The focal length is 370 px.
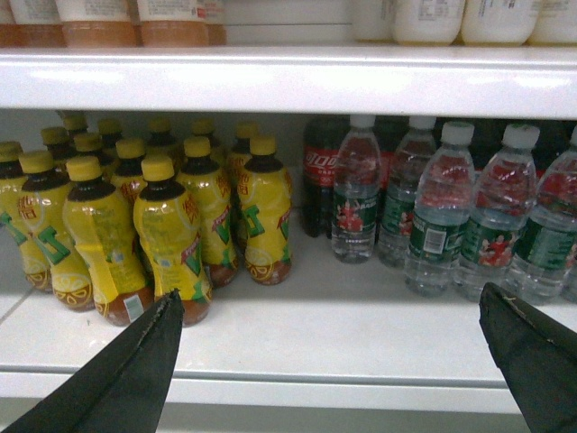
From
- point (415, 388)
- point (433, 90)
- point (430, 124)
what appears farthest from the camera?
point (430, 124)

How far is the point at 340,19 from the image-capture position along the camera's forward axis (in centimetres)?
50.9

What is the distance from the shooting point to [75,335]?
0.430 metres

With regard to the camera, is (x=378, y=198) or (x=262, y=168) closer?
(x=262, y=168)

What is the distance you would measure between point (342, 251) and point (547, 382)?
1.531 feet

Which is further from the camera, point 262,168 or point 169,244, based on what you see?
point 262,168

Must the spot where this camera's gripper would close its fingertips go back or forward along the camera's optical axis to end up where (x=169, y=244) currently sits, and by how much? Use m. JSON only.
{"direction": "forward", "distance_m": 0.272}

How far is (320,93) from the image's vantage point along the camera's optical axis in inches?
8.85

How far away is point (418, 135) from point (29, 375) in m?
0.526

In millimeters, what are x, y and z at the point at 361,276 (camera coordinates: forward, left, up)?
(526, -94, -75)

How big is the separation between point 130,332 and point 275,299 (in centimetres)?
41.0

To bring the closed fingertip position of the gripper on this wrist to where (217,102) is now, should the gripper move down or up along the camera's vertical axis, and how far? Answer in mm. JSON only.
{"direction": "up", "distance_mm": 100}

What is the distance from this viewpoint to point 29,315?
0.459 meters

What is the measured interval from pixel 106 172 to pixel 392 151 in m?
0.367

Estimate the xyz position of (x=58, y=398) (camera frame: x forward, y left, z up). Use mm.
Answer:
(63, 42, -30)

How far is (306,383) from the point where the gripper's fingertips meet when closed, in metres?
0.315

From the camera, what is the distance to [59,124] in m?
0.572

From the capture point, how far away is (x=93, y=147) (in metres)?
0.443

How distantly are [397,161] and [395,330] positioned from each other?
216mm

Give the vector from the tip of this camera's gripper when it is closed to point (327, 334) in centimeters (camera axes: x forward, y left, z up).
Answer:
(33.3, -2.9, -10.9)

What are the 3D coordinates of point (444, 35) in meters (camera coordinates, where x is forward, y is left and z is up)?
(0.357, -0.147, 0.189)

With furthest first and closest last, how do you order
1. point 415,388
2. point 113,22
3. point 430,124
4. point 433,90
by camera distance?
point 430,124 > point 415,388 > point 113,22 > point 433,90

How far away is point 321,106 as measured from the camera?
227 millimetres

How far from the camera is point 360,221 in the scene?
1.659ft

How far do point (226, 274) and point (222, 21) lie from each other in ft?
1.055

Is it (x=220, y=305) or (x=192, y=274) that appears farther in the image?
(x=220, y=305)

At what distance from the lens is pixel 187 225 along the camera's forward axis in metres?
0.373
